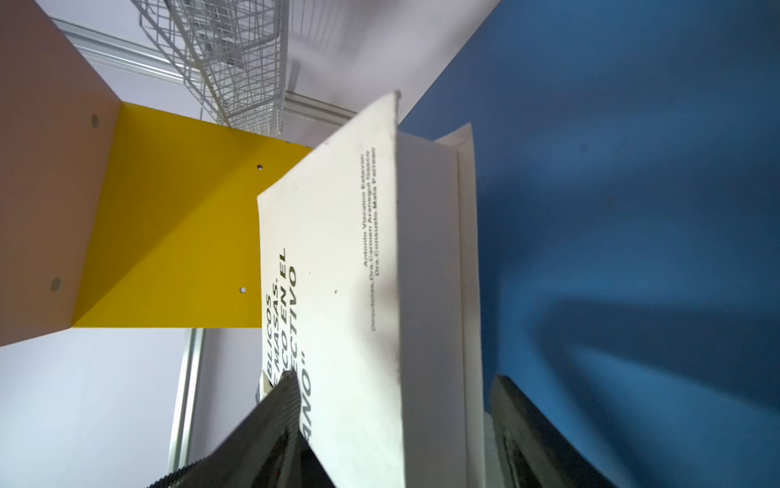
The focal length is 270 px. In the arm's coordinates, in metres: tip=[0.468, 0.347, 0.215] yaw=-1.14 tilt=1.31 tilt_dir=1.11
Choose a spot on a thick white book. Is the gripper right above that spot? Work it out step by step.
Thick white book: pixel (369, 214)
Where the gripper would land: (515, 383)
Error right in the picture ≈ 0.021 m, after correcting for the viewing angle (in raw pixels, the point is left of the landing spot)
Error up in the picture ≈ 0.051 m
Picture right, in the arm's axes = (cos(yaw), sin(yaw)) = (cos(-1.14), sin(-1.14)) = (0.418, -0.909)
Picture up, in the arm's axes = (-sin(yaw), cos(yaw)) = (0.909, 0.418)
Move = error right * picture right + error up * picture up = 0.021 * (0.418, -0.909) + 0.051 * (0.909, 0.418) = (0.055, 0.002) m
New position = tip + move = (0.468, 0.347) + (0.055, 0.002) = (0.523, 0.349) m
Distance to move = sqrt(0.055^2 + 0.002^2) = 0.055 m
Lined up (within 0.02 m)? 0.055 >= 0.02, so no
